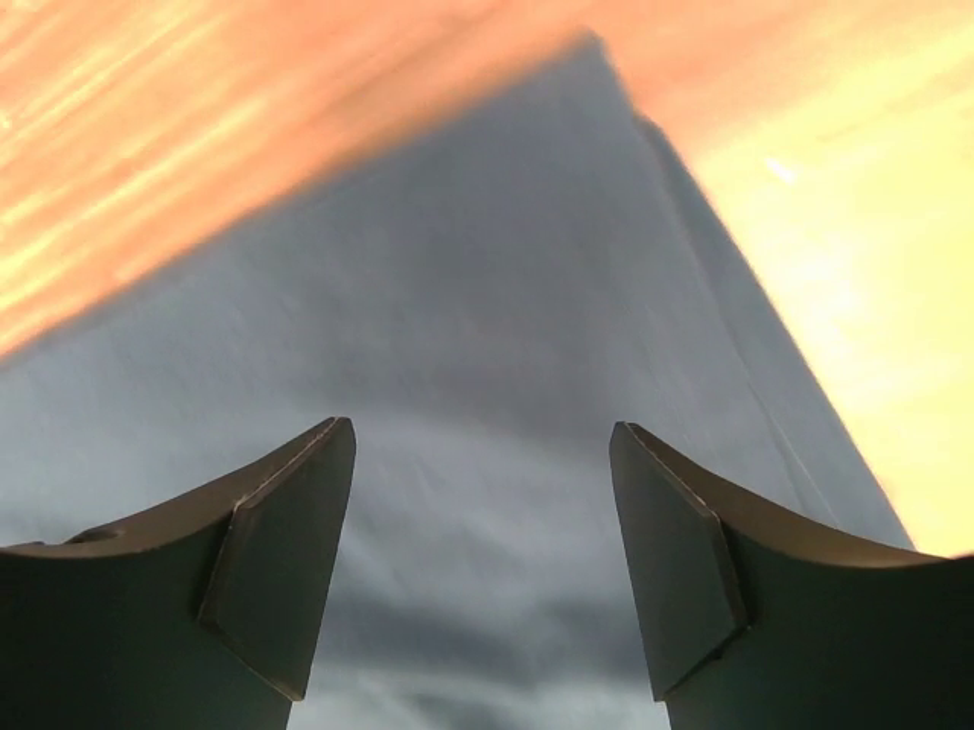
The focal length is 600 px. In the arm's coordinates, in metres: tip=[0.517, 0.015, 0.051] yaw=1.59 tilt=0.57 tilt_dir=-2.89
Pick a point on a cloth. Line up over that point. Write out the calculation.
Cloth: at (522, 282)
Spot straight below the gripper: (495, 394)
Offset right in the image ≈ 0.008 m
Offset up in the image ≈ 0.034 m
Image right, in the arm's axes = (cos(yaw), sin(yaw)) = (cos(1.59), sin(1.59)) = (-0.019, 1.000)
Image up, in the arm's axes = (-sin(yaw), cos(yaw)) = (-1.000, -0.019)
Move = offset right · image right + offset up · image up = 0.008 · (-0.019, 1.000) + 0.034 · (-1.000, -0.019) = (-0.034, 0.007) m
New position = tip + move = (0.517, 0.015) + (-0.034, 0.007) = (0.483, 0.022) m
Distance to move = √((-0.034)² + 0.007²) = 0.035 m
Lined up already (within 0.02 m)? 0.035 ≥ 0.02, so no
